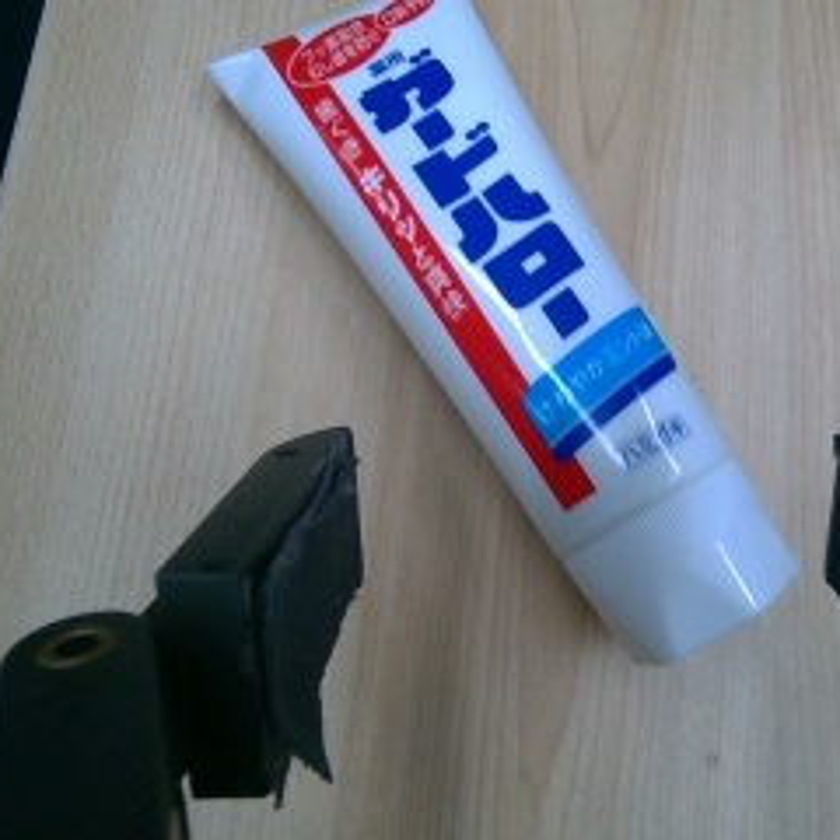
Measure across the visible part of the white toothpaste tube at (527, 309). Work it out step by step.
Actual size ~ 3.9 cm
Edge pixels: (439, 373), (606, 252)
Size in the image = sqrt((606 - 439)**2 + (373 - 252)**2) = 206 px
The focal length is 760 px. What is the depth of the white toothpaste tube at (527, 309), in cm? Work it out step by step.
Depth = focal length * actual size / size in the image = 760 * 3.9 / 206 = 14.4 cm
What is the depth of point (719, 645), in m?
0.166
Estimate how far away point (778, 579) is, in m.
0.135
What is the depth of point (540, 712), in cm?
15.6
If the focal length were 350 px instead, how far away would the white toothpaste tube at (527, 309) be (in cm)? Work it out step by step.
Depth = focal length * actual size / size in the image = 350 * 3.9 / 206 = 6.6 cm
